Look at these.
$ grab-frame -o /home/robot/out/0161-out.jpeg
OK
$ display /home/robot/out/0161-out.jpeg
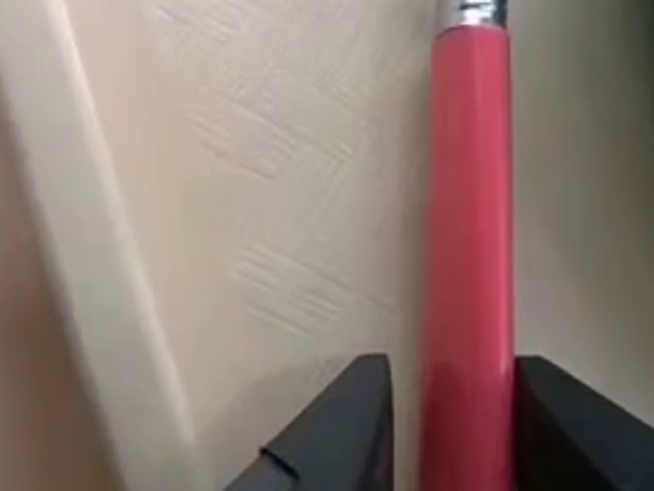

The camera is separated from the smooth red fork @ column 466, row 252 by 10.2 cm.
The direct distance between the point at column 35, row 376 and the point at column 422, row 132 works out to 6.2 cm.
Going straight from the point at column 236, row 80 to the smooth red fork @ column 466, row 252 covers 3.9 cm.
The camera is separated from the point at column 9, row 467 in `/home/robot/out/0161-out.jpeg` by 10.6 cm.
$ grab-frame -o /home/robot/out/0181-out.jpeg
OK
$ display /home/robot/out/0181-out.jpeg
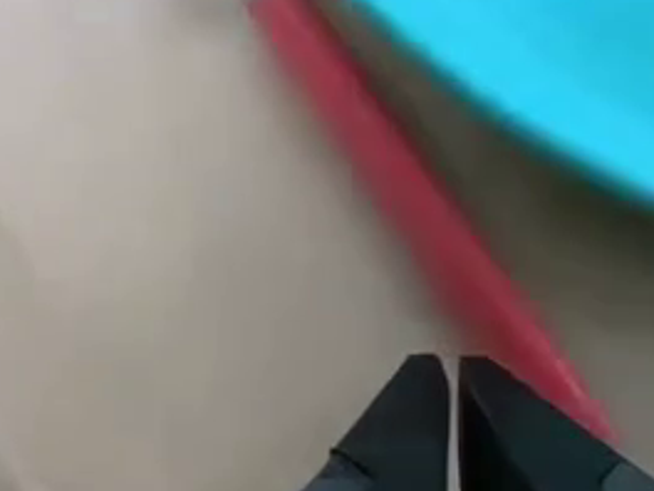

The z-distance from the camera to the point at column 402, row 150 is 14.3 cm.
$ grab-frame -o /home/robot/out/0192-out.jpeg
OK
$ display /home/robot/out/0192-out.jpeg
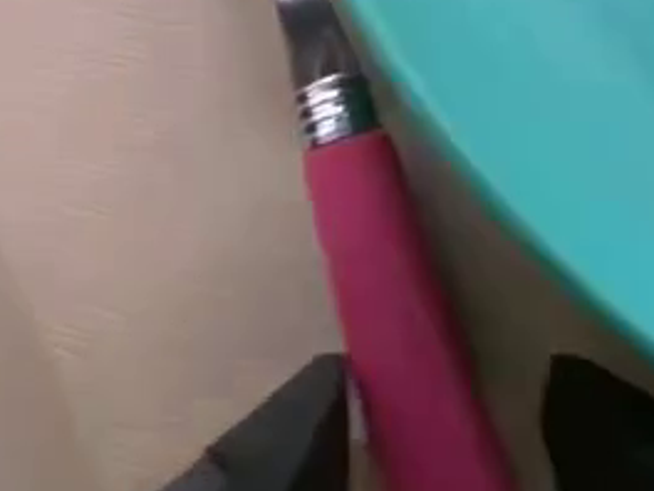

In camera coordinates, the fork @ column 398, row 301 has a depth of 9.7 cm.
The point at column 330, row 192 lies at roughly 10.1 cm from the camera.
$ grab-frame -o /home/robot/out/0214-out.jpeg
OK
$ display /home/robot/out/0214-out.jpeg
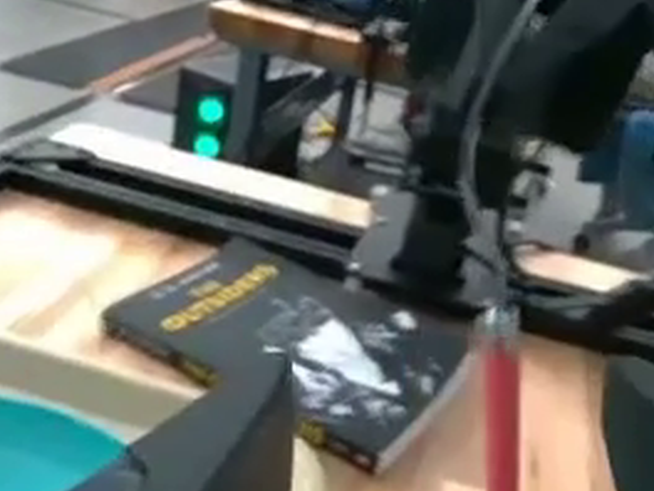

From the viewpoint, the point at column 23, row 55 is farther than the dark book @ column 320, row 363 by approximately 336.3 cm.
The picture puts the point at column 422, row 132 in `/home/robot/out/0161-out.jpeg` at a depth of 11.7 cm.
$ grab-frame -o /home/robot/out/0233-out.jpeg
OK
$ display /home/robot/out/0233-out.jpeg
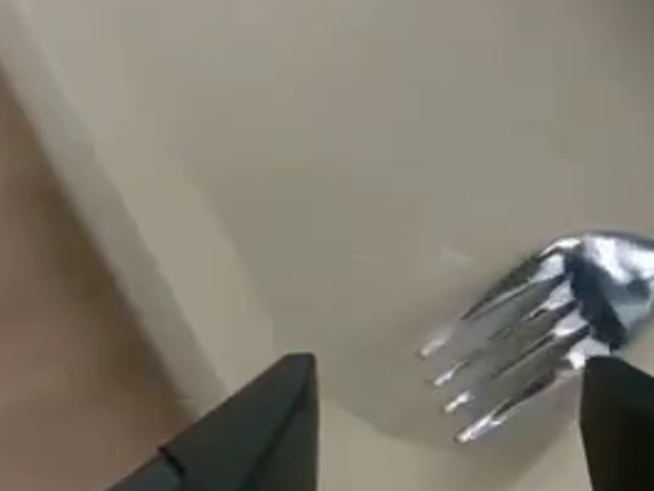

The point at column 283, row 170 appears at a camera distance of 16.4 cm.
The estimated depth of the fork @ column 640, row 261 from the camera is 17.4 cm.
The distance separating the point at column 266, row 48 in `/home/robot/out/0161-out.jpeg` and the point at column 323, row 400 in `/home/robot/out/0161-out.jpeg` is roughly 5.1 cm.
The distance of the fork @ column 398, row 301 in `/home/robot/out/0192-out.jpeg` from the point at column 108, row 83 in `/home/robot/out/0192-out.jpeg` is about 6.1 cm.
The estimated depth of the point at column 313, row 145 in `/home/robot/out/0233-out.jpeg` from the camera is 16.6 cm.
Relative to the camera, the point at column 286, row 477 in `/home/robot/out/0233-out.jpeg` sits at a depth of 8.4 cm.
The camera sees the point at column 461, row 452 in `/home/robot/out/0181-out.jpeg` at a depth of 9.5 cm.
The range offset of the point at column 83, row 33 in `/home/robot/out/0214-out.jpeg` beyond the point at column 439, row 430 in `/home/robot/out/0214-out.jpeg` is 394.8 cm.
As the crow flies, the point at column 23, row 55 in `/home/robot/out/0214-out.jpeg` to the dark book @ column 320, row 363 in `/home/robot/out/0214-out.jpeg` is 376.7 cm.
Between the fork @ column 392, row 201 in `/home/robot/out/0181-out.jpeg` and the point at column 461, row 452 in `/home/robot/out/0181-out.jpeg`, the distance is 5.7 cm.
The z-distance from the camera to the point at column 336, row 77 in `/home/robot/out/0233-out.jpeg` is 16.8 cm.
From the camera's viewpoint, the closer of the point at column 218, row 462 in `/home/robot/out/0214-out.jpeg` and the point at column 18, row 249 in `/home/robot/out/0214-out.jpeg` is the point at column 218, row 462 in `/home/robot/out/0214-out.jpeg`.
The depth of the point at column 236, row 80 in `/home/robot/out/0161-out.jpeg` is 11.1 cm.
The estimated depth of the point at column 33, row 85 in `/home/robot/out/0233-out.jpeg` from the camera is 15.5 cm.
